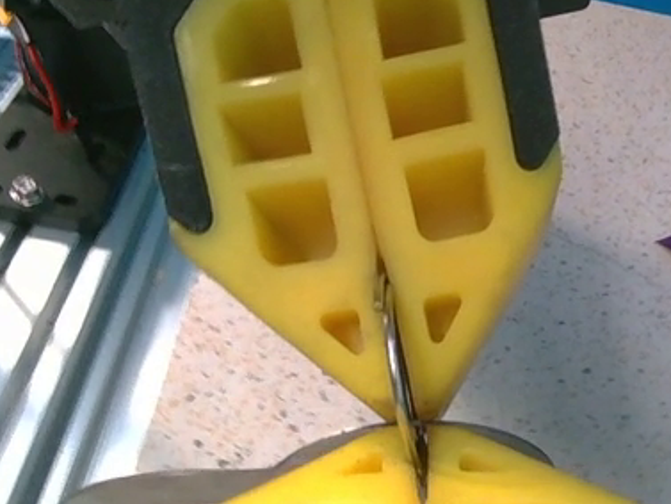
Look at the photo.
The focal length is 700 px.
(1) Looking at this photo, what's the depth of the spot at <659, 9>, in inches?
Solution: Roughly 23.7 in from the viewpoint.
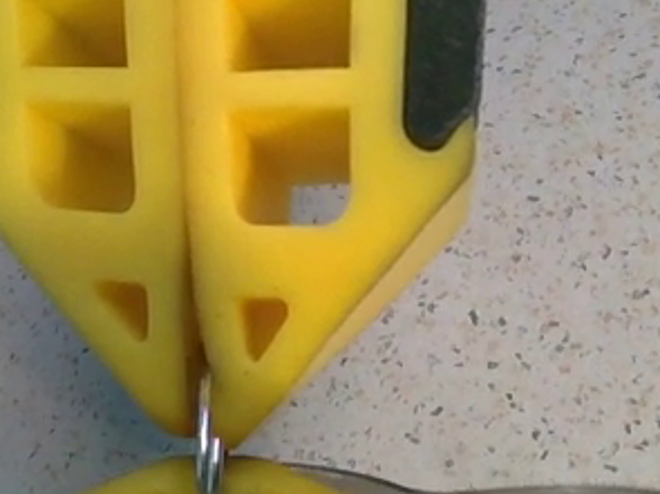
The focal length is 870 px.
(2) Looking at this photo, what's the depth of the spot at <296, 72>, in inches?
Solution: Roughly 2.8 in from the viewpoint.
